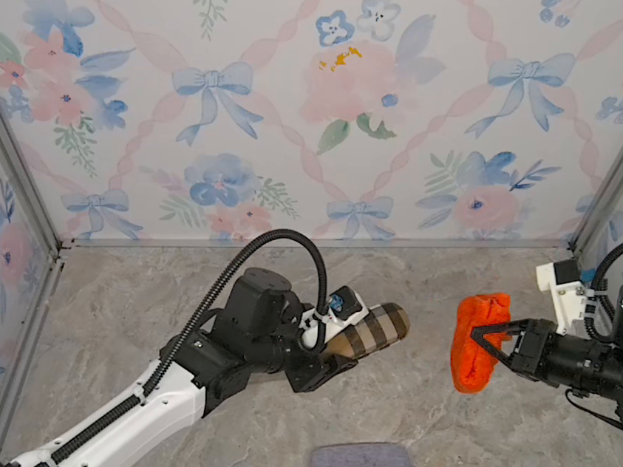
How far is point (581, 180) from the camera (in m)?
1.14
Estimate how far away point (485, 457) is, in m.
0.93
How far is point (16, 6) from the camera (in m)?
0.88
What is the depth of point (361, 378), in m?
1.02
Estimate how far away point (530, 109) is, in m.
1.02
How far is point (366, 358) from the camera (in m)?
0.76
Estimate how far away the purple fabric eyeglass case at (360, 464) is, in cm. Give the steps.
Edges: (310, 464), (411, 464)
True span ≈ 16.4 cm
Span in pixels = 411 - 310 = 101 px
Focal length ≈ 550 px
Distance = focal length * true span / span in pixels = 550 * 16.4 / 101 = 89.3 cm
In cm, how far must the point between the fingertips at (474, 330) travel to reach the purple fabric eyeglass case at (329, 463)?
33.4
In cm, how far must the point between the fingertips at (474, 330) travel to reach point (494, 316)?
3.3
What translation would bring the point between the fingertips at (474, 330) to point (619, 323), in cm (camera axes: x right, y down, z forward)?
9.9, -1.5, -14.2
